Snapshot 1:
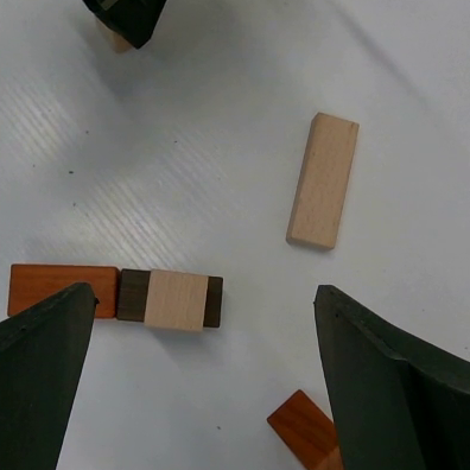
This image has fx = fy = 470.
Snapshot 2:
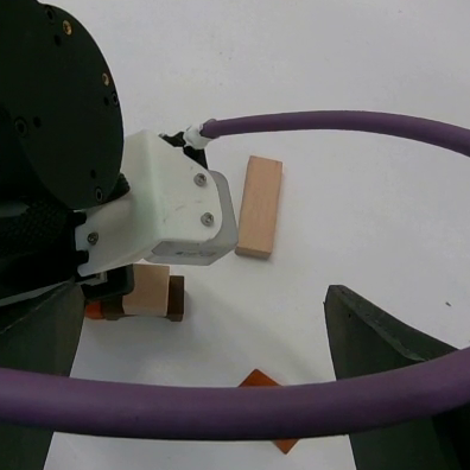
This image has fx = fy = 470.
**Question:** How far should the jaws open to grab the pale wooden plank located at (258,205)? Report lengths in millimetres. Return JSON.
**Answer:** {"value_mm": 31}

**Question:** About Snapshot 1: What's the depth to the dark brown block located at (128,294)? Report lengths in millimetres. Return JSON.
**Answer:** {"value_mm": 266}

